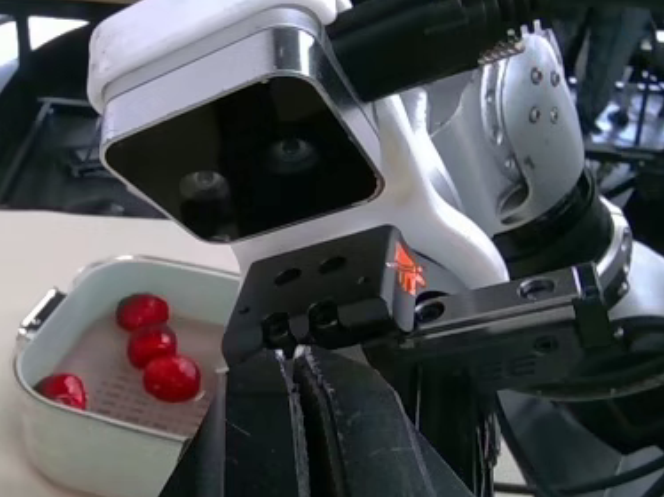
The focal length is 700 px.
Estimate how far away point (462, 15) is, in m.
0.109
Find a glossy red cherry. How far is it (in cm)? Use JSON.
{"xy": [155, 341], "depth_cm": 41.5}
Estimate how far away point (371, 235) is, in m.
0.144
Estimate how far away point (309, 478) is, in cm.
6.7
